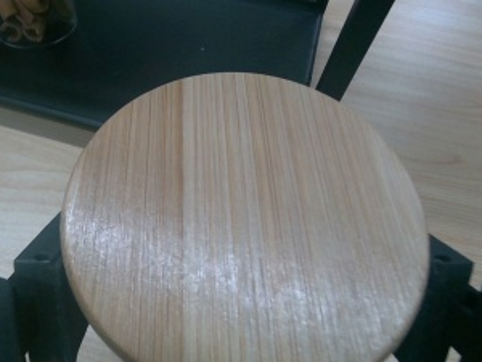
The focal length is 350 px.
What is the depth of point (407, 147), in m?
0.240
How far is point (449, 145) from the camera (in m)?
0.242
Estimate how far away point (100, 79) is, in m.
0.247
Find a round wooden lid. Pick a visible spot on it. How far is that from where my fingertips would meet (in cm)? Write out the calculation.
Where the fingertips would meet: at (218, 213), depth: about 11.2 cm
Round wooden lid: at (245, 234), depth: about 5.8 cm
Ahead = object depth - fingertip depth = 5.8 - 11.2 = -5.4 cm
Right of the fingertips: about 0.0 cm
Down from the fingertips: about 0.0 cm
Total distance = sqrt(ahead^2 + right^2 + down^2) = sqrt((-5.4)^2 + 0.0^2 + 0.0^2) = 5.4 cm
